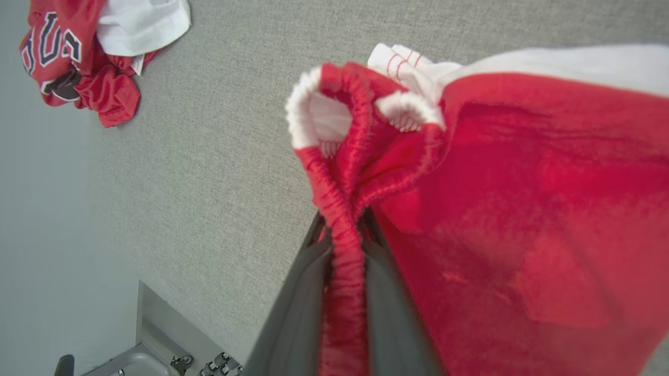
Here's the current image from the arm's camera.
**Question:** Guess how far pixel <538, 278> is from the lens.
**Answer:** 11.8 cm

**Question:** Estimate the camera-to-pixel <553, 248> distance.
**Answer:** 11.5 cm

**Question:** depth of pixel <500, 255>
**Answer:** 12.4 cm

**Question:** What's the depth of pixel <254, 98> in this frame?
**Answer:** 19.1 cm

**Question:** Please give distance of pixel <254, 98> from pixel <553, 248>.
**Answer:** 20.1 cm

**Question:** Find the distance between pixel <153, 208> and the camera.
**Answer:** 25.8 cm

